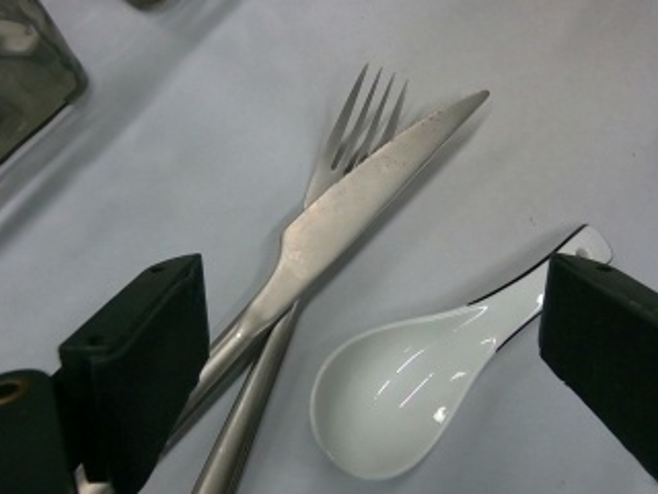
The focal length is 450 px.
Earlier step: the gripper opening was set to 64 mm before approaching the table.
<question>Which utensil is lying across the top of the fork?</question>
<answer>The knife</answer>
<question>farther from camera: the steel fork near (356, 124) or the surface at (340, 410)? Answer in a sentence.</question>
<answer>Seen from the camera, of the steel fork near (356, 124) and the surface at (340, 410) the further one is the steel fork near (356, 124).</answer>
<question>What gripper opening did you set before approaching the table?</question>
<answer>64 mm</answer>
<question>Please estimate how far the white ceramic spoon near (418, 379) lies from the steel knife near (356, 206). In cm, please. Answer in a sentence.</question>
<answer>The distance of the white ceramic spoon near (418, 379) from the steel knife near (356, 206) is about 6.3 cm.</answer>
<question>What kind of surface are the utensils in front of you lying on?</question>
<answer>A pale grey surface</answer>
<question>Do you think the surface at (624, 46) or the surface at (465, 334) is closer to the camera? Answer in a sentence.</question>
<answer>Comparing the surface at (624, 46) and the surface at (465, 334), the smaller distance from the camera belongs to the surface at (465, 334).</answer>
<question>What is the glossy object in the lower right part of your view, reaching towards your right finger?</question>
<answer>It is a white spoon with a dark edge on its handle.</answer>
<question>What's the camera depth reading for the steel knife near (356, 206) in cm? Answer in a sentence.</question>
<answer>The depth of the steel knife near (356, 206) is 16.1 cm.</answer>
